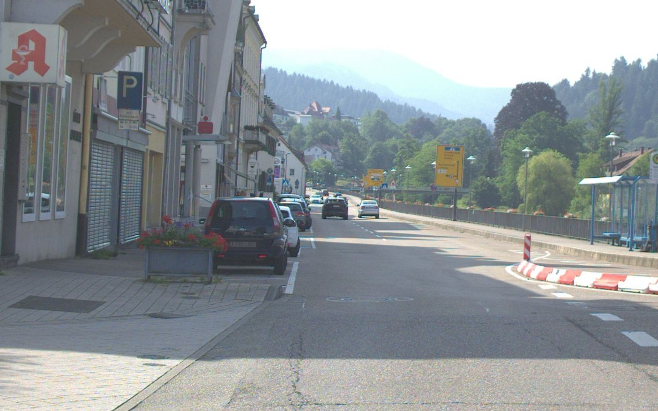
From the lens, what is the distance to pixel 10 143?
2224 centimetres

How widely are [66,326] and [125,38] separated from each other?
39.5 feet

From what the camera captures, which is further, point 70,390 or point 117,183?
point 117,183

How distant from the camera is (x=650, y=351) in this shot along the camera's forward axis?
1469cm

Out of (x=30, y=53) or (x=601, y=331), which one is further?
(x=30, y=53)

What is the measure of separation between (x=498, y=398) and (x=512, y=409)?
2.05 ft

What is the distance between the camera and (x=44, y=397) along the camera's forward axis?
444 inches

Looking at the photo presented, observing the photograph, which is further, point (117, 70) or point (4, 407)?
point (117, 70)

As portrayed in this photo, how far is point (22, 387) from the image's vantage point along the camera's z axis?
461 inches

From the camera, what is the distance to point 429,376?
12.7 m

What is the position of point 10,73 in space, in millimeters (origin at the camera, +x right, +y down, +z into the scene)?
(-4400, -1803, 22219)

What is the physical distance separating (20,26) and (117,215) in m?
12.1

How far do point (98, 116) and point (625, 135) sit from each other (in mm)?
36131

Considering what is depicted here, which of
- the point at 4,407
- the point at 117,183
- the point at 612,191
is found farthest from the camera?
the point at 612,191

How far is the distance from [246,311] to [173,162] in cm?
3042

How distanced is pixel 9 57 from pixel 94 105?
821 cm

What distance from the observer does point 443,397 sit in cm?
1139

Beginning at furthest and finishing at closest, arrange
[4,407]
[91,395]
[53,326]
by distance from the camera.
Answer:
[53,326] > [91,395] > [4,407]

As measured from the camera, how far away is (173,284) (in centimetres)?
2187

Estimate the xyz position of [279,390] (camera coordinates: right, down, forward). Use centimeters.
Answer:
(-36, 135, 1183)

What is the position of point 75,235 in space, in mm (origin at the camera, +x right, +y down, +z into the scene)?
(-4500, 524, 28558)

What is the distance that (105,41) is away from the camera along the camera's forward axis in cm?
2741

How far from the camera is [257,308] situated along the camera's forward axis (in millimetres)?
19621
